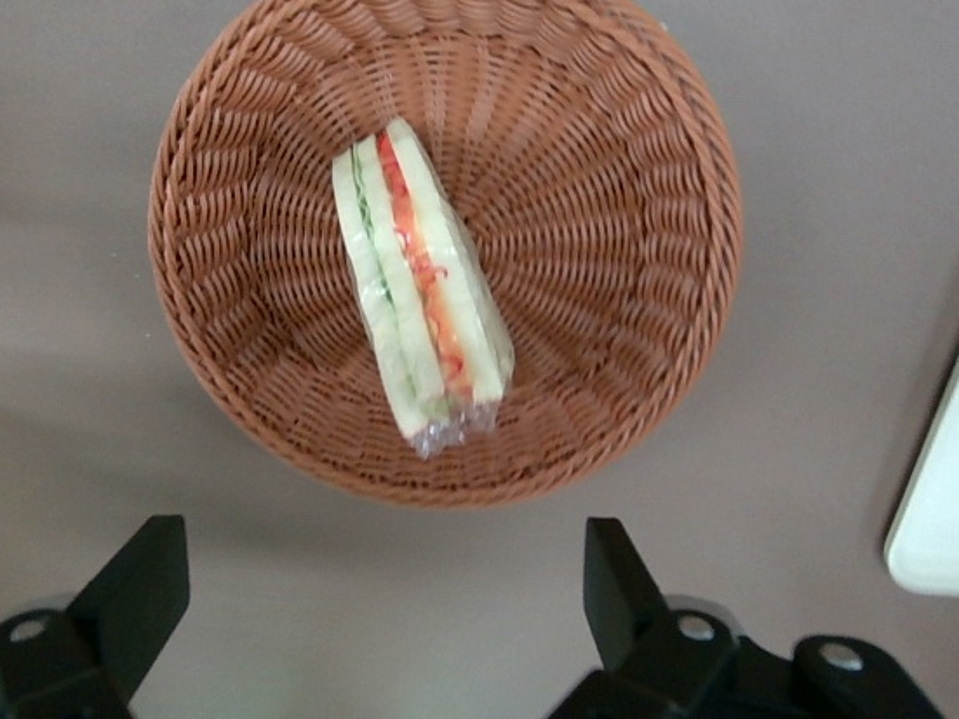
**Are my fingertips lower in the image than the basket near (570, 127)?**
Yes.

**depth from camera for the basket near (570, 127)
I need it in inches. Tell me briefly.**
13.8 inches from the camera.

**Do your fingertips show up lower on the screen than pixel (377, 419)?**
Yes.

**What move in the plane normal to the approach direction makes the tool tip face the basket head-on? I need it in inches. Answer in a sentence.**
Shift 3.1 inches right and 4.5 inches up.

